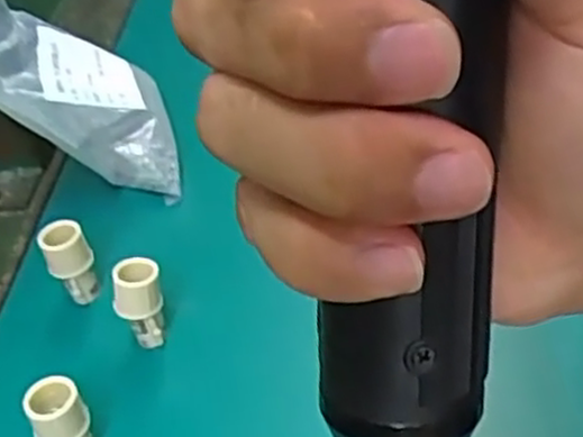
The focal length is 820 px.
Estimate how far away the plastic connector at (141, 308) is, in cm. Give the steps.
Opposite edges: (138, 256), (141, 347)
True size: about 4.0 cm
Apparent size = sqrt((141 - 138)^2 + (347 - 256)^2) = 91 px
Depth = focal length * true size / apparent size = 820 * 4.0 / 91 = 36.0 cm
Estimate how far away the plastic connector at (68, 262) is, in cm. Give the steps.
Opposite edges: (50, 222), (90, 302)
True size: about 4.2 cm
Apparent size = sqrt((90 - 50)^2 + (302 - 222)^2) = 89 px
Depth = focal length * true size / apparent size = 820 * 4.2 / 89 = 38.7 cm
